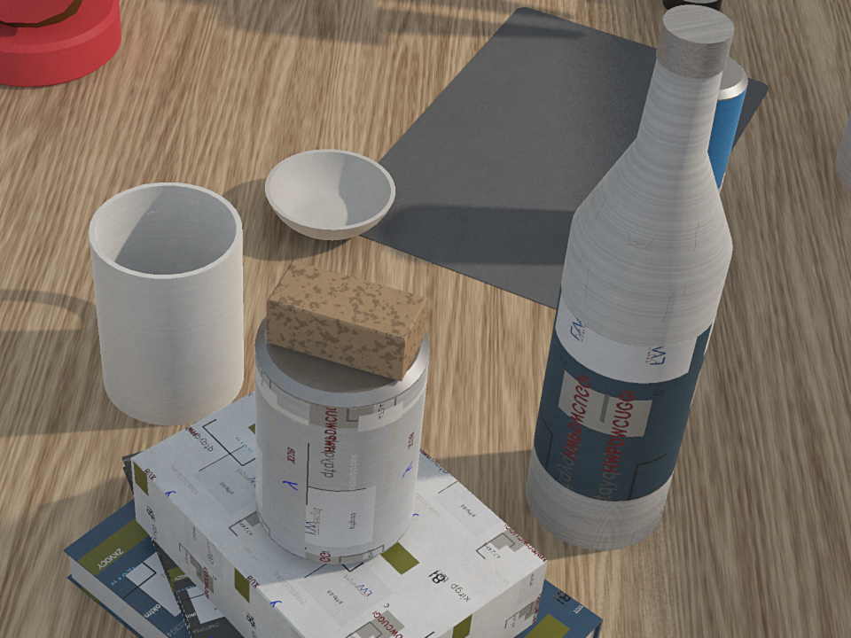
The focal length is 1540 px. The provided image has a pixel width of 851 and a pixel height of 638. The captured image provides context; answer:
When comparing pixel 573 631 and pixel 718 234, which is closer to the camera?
pixel 718 234

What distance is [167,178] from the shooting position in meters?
1.028

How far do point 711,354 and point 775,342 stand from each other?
0.143ft

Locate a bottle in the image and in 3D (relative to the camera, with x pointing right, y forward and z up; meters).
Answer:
(636, 307), at (0.096, 0.704, 0.005)

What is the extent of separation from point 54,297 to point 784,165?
0.511 m

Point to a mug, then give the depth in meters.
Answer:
[169, 318], 0.810 meters

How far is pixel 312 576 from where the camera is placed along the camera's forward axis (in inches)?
27.37

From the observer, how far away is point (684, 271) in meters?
0.694

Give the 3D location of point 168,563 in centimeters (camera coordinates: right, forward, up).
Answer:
(-12.5, 75.5, -11.9)

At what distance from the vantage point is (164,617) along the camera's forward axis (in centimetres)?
74.2

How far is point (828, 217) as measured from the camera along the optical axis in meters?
1.048

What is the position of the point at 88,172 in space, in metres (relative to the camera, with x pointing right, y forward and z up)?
(-0.224, 1.027, 0.098)

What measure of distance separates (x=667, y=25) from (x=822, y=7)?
26.04 inches

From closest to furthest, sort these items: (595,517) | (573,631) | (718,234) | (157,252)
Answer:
1. (718,234)
2. (573,631)
3. (595,517)
4. (157,252)

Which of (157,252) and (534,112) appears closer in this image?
(157,252)

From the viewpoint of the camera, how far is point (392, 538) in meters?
0.702

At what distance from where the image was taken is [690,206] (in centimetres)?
68.5

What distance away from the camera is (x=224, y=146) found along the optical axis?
1059 millimetres

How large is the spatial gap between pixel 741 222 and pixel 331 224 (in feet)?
0.904
